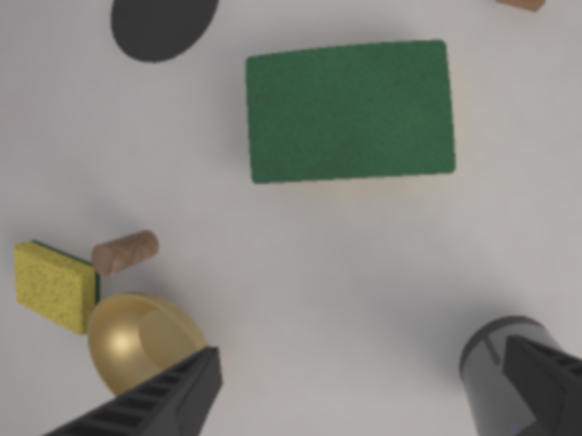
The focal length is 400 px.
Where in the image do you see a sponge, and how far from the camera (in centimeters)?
(351,112), 20.8 centimeters

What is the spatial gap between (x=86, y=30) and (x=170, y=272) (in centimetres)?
20.6

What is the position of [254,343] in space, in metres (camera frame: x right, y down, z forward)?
(-0.027, 0.089, 0.276)

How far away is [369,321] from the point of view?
0.254m

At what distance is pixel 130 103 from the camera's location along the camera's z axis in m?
0.271

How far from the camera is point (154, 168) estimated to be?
0.274 m

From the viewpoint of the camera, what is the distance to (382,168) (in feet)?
0.685

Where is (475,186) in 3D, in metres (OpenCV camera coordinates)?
(0.112, -0.018, 0.225)

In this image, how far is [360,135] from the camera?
0.209 metres

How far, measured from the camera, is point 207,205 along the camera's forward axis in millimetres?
268

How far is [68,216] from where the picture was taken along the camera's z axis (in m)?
0.301

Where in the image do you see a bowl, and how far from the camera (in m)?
(139,338), 0.295 m

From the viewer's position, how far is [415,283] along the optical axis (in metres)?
0.243

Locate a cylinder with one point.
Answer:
(124,252)

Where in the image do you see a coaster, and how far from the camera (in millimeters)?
(165,4), 250 millimeters
